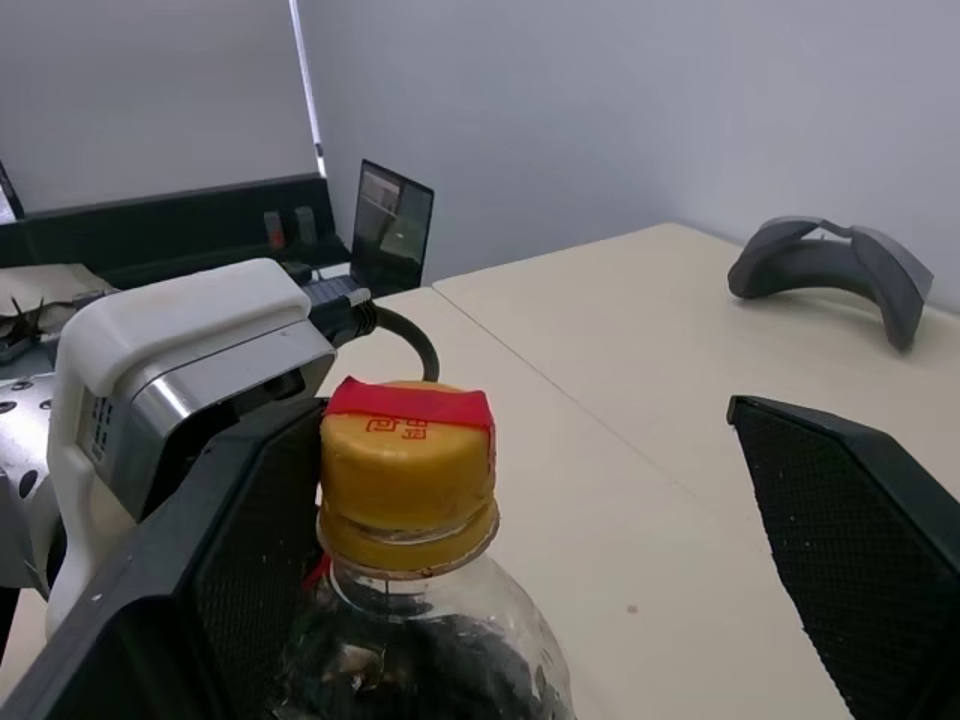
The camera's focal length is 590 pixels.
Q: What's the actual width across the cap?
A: 1.0 inches
